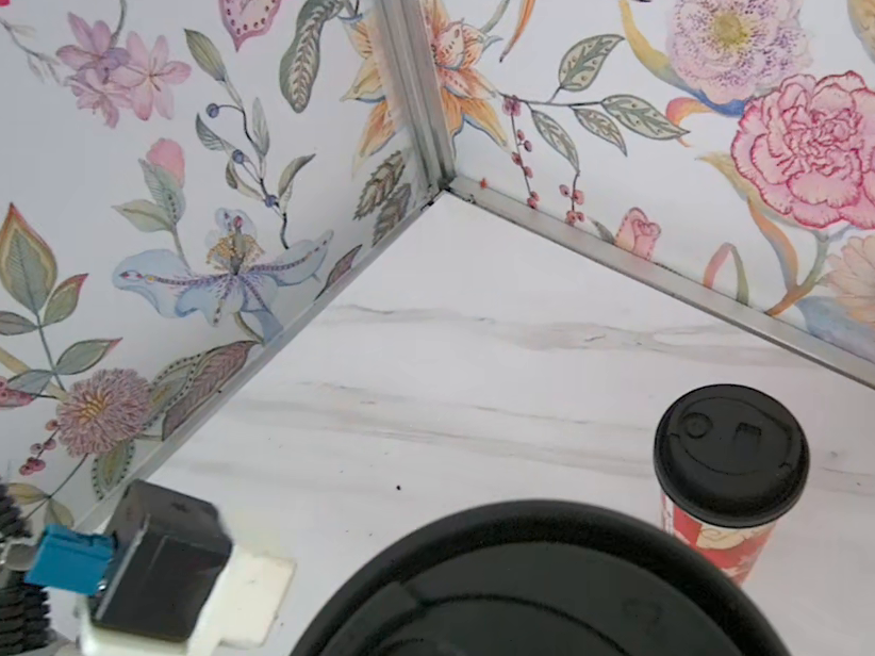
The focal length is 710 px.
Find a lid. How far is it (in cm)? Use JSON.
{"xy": [733, 441], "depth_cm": 41.1}
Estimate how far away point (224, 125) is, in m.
0.656
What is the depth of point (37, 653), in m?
0.194
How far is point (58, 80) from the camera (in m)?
0.537
